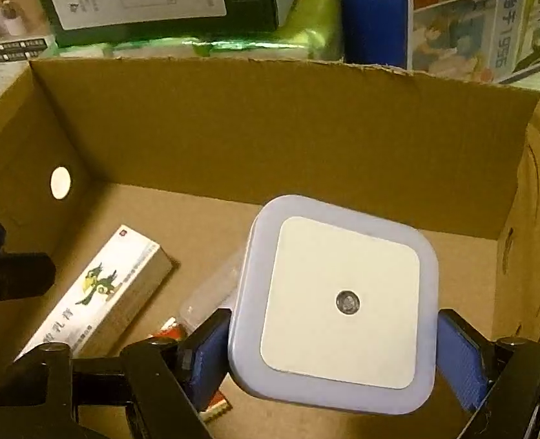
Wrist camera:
Prompt: Looking at this photo, what's the depth of point [307, 229], in metres? No need to be exact.
Response: Approx. 0.14 m

Prompt: Work out how far point [461, 138] is from the camera's viewpoint. (Unit: metres) No need to be exact.
Response: Approx. 0.24 m

Prompt: point [280, 110] or point [123, 166] nearer to camera
Response: Point [280, 110]

Prompt: Seen from the camera, which is farther off, point [338, 337] or point [506, 414]?
Response: Point [338, 337]

Prompt: I need to know: is point [113, 77] over 0.66 m from the camera? True or false?
Response: False

Prompt: Kindly provide the distance between point [123, 166] and point [113, 77]. (Unit: metres) No need to be exact.
Response: Approx. 0.09 m

Prompt: Between point [280, 110] and point [307, 229], what's the distance, in metres? No need to be exact.
Response: Approx. 0.15 m

